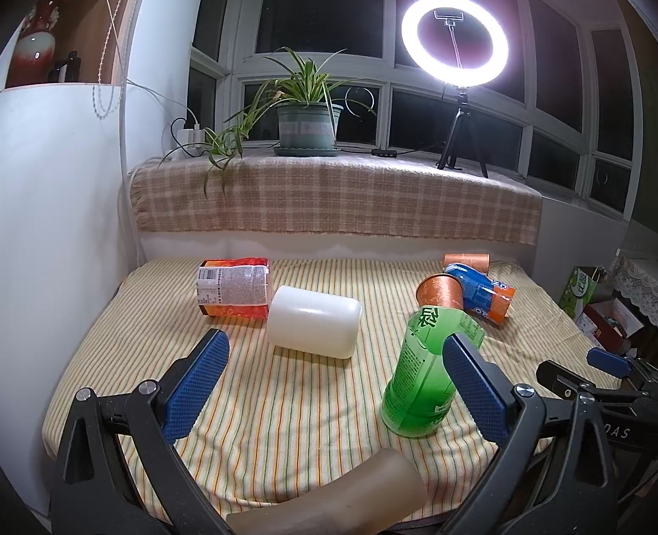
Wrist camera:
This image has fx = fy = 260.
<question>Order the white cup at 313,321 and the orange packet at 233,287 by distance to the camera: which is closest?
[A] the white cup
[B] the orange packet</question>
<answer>[A] the white cup</answer>
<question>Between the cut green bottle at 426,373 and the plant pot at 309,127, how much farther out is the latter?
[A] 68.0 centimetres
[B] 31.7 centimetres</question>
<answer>[B] 31.7 centimetres</answer>
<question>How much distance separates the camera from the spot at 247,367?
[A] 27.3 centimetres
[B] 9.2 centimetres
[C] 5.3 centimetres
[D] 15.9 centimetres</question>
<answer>[A] 27.3 centimetres</answer>
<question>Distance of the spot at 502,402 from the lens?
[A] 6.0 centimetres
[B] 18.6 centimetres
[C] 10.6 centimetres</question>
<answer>[A] 6.0 centimetres</answer>
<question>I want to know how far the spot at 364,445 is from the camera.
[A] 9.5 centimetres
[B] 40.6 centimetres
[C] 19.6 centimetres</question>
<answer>[C] 19.6 centimetres</answer>
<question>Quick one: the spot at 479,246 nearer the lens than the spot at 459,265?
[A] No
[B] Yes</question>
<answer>[A] No</answer>
